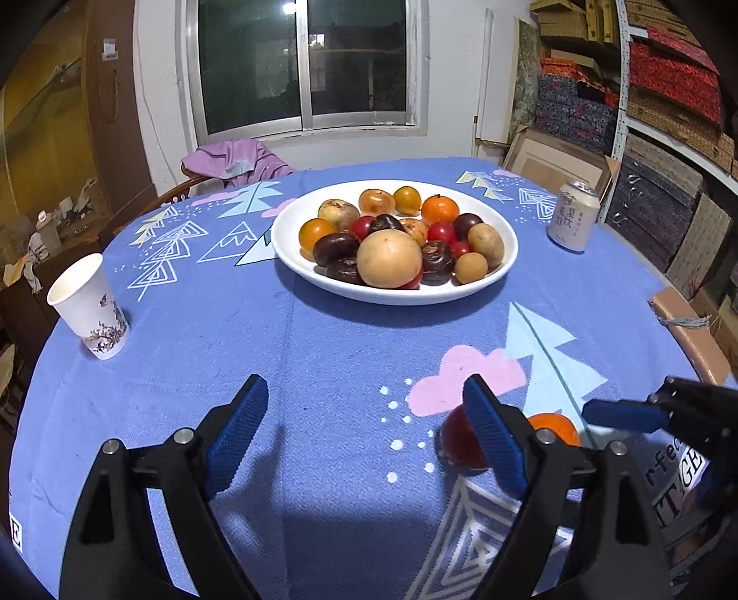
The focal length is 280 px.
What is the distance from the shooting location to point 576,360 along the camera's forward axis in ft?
0.611

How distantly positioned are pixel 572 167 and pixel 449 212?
1160 millimetres

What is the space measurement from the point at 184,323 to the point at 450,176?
0.517m

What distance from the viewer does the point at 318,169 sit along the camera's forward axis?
126.4 cm

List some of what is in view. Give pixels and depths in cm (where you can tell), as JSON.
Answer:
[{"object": "drink can", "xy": [574, 215], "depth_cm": 28.3}, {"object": "white bowl", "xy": [295, 259]}, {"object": "paper cup", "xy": [90, 307]}, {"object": "plum", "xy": [457, 441], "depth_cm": 12.5}, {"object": "purple garment", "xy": [240, 159], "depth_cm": 87.6}]

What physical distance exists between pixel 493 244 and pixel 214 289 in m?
0.272

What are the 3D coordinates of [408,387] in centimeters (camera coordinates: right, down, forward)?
(2.9, 5.5, 18.1)

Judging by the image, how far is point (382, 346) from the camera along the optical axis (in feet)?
0.679

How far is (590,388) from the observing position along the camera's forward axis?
0.539 feet

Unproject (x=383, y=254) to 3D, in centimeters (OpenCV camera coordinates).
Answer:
(1.3, -3.3, 18.8)

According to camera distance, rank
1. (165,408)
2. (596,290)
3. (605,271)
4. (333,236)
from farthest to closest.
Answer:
(605,271) → (596,290) → (333,236) → (165,408)

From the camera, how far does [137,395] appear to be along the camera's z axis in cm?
16.5

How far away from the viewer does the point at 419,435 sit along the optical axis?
15.5cm

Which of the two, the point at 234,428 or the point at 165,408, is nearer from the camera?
the point at 234,428

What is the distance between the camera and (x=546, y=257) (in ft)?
0.991

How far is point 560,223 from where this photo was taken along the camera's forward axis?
1.010 ft

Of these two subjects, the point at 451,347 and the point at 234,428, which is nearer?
the point at 234,428

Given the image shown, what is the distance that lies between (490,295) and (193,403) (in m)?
0.264
